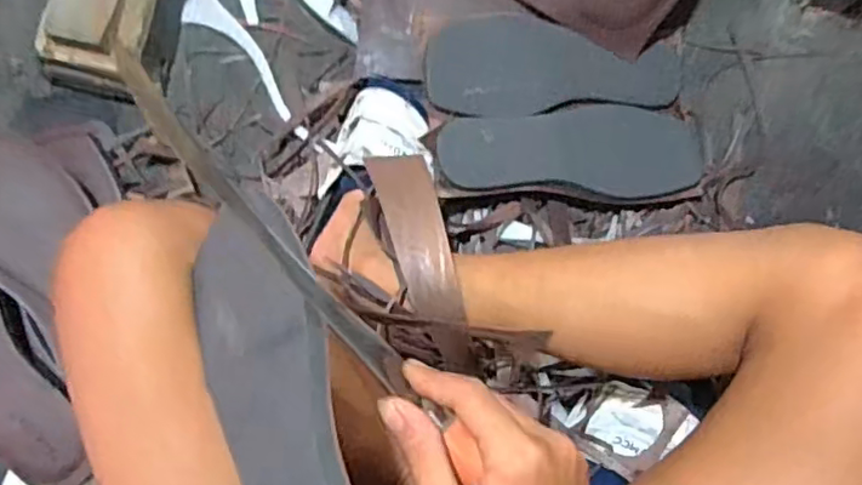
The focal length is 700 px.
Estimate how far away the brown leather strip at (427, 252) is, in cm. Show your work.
Endpoints: (401, 157), (455, 372)
Actual size ≈ 16.3 cm
Apparent size = √((455 − 401)² + (372 − 157)²) = 222 px
Distance from the camera = focal length × actual size / apparent size = 700 × 16.3 / 222 = 51.4 cm
